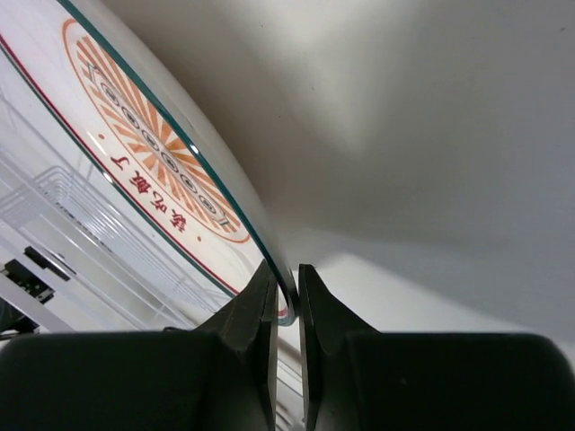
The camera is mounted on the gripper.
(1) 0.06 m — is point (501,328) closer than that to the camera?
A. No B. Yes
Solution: A. No
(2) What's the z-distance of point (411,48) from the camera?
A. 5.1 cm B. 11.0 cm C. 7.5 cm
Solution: C. 7.5 cm
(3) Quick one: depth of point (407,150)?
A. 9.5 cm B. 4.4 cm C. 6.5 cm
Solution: A. 9.5 cm
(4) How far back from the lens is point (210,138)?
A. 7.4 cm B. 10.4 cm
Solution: B. 10.4 cm
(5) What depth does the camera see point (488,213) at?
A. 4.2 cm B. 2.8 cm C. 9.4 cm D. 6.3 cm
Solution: C. 9.4 cm
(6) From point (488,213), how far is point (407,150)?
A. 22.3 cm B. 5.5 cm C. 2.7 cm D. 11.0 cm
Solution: C. 2.7 cm
